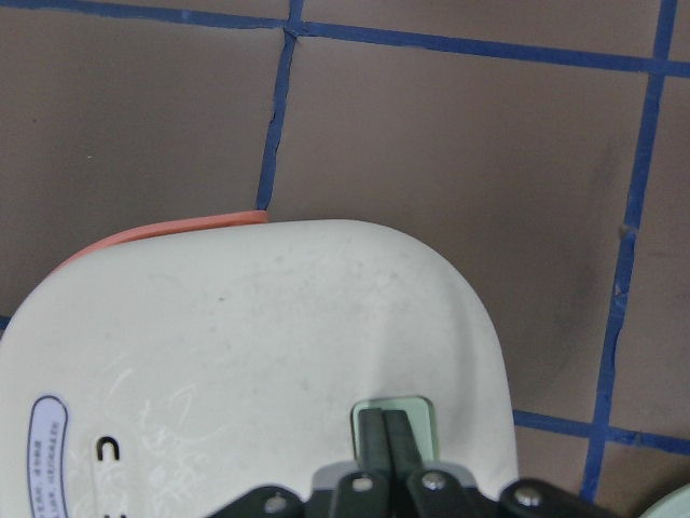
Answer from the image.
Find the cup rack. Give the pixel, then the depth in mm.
I don't see any cup rack in this image.
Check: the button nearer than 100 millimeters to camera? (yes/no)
No
